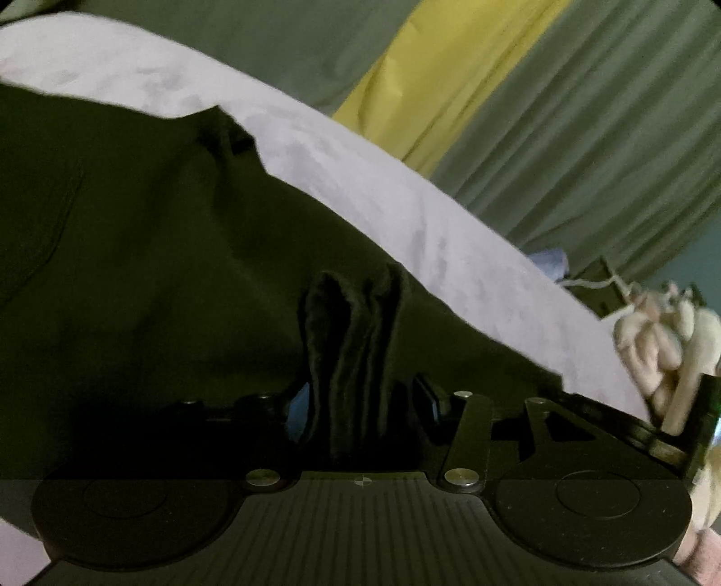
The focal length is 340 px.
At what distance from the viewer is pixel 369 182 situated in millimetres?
348

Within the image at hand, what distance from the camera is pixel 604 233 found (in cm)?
134.3

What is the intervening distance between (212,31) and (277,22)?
0.243m

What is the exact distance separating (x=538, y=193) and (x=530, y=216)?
0.405ft

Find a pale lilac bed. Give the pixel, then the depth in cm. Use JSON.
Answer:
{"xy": [361, 180], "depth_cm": 34.0}

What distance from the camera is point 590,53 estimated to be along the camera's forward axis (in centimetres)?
74.5

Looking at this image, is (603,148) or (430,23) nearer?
(430,23)

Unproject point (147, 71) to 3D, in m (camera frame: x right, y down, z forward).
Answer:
(-0.269, -0.273, 0.275)

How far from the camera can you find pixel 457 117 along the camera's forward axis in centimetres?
98.3

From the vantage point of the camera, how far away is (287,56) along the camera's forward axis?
854mm

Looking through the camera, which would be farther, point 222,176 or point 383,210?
point 383,210

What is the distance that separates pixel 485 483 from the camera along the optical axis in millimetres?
58

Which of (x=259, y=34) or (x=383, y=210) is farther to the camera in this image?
(x=259, y=34)

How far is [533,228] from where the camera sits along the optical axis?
4.531 feet

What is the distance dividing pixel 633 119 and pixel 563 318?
107.8 cm

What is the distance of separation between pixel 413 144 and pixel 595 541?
1119 millimetres

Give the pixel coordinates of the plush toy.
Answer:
(667, 334)

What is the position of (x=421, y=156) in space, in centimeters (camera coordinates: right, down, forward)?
(18.0, -47.8, 107.9)

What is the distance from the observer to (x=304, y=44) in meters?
0.826
